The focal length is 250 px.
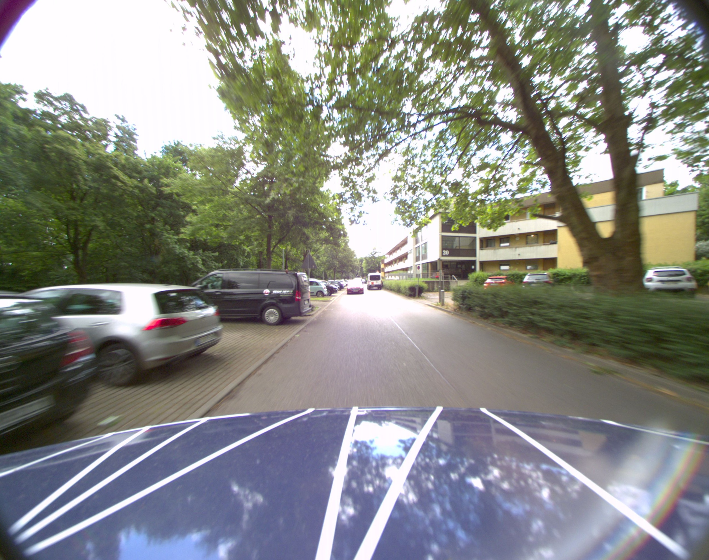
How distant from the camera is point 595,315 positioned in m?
4.28

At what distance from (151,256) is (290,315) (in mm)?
17839

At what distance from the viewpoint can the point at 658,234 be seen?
18.7m

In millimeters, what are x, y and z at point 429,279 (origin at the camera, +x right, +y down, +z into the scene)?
(8118, -427, 27654)

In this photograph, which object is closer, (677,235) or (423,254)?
(677,235)

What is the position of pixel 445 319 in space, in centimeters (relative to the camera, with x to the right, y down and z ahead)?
(352, 144, 979)

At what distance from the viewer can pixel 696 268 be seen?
15496 millimetres

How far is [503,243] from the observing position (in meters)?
28.8

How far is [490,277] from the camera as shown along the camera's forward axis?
23724mm

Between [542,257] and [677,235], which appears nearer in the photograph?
[677,235]

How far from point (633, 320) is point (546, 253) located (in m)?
26.0

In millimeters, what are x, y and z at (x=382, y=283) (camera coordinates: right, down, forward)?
(3899, 35, 36001)

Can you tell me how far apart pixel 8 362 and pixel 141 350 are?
1503 millimetres

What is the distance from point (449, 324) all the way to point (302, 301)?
5.16 metres

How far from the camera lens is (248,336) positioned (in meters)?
7.44

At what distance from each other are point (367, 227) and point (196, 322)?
320 inches

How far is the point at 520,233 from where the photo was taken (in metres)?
27.3

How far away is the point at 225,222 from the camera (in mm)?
10366

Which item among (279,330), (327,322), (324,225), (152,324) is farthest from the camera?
(324,225)

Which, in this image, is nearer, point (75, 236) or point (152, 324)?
point (152, 324)

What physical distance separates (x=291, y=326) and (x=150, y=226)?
45.5 ft

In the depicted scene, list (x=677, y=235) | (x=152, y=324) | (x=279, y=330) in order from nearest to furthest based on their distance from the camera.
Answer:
1. (x=152, y=324)
2. (x=279, y=330)
3. (x=677, y=235)

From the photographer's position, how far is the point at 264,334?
25.1ft
